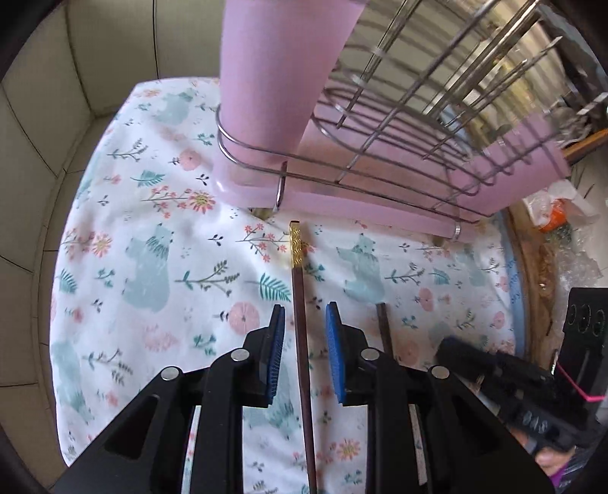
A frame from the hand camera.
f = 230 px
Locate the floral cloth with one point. (160, 266)
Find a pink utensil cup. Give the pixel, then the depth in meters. (281, 76), 0.082 meters
